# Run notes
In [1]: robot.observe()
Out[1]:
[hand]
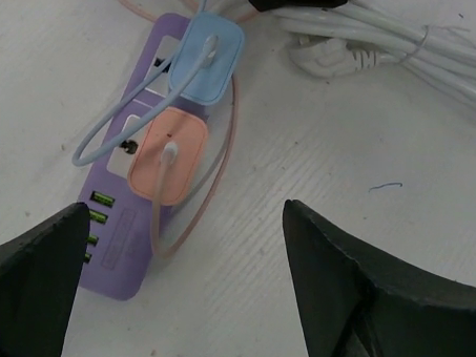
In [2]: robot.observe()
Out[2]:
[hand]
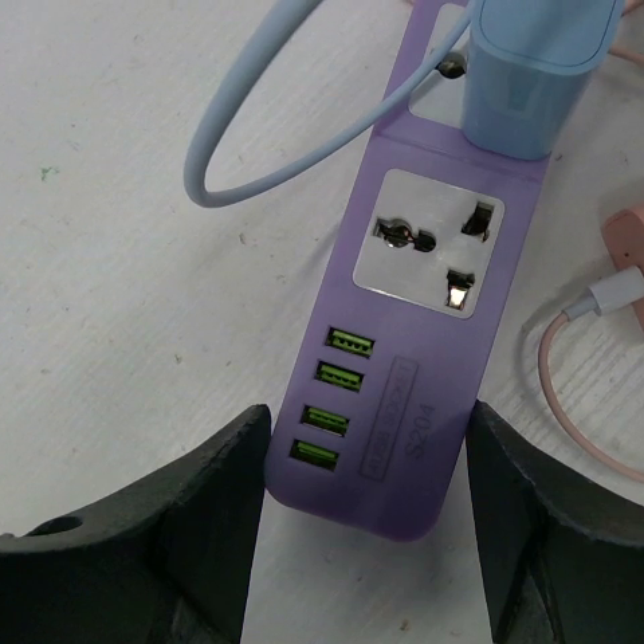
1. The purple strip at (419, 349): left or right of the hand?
right
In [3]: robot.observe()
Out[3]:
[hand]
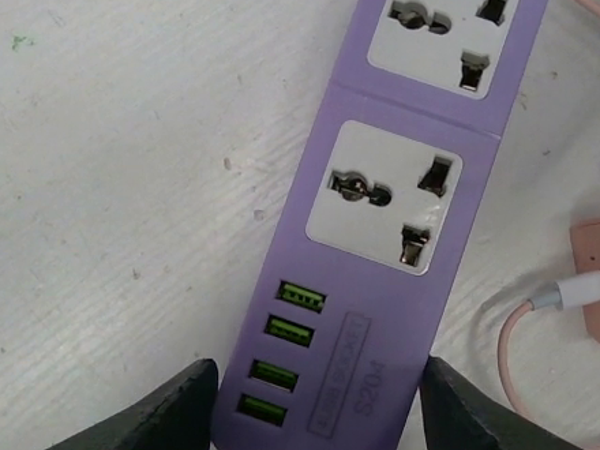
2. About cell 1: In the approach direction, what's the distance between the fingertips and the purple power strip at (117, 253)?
2 centimetres
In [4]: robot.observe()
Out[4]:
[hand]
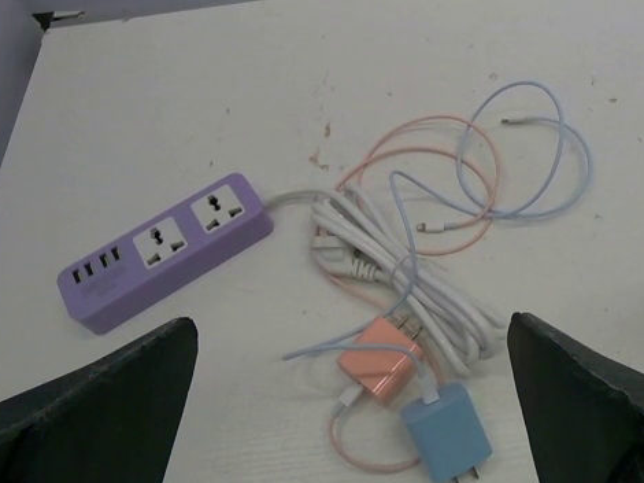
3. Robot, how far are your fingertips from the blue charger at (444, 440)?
19 centimetres
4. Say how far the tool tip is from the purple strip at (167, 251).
29 centimetres
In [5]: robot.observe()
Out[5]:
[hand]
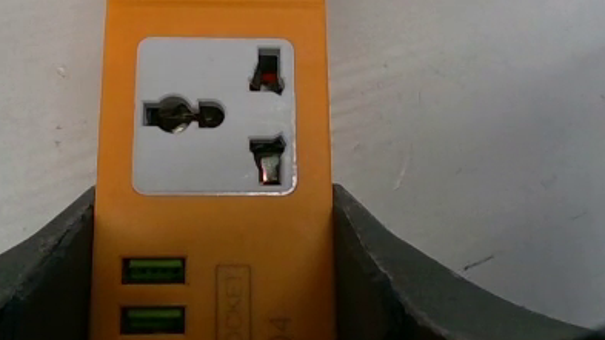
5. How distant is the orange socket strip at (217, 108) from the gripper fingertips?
3 centimetres
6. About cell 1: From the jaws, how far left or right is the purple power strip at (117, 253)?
4 centimetres to the left
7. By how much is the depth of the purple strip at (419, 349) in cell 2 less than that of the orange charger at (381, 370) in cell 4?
21 centimetres
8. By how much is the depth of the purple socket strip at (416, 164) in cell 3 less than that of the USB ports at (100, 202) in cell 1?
8 centimetres
